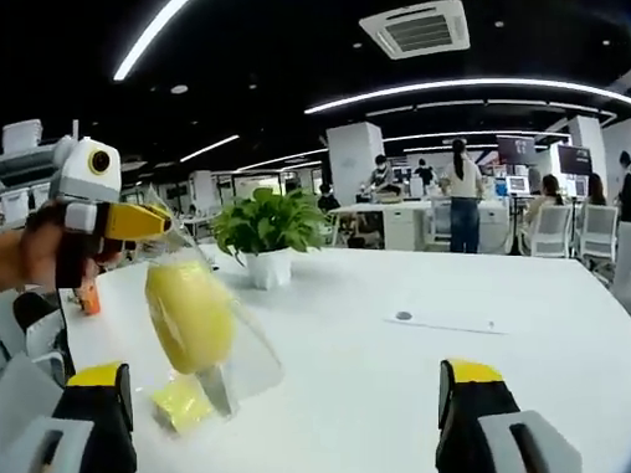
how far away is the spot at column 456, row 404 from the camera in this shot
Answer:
about 69 millimeters
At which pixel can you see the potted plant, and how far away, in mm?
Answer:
column 268, row 237, 777 millimeters
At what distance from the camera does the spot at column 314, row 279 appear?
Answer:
about 873 millimeters
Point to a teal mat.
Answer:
teal mat not found
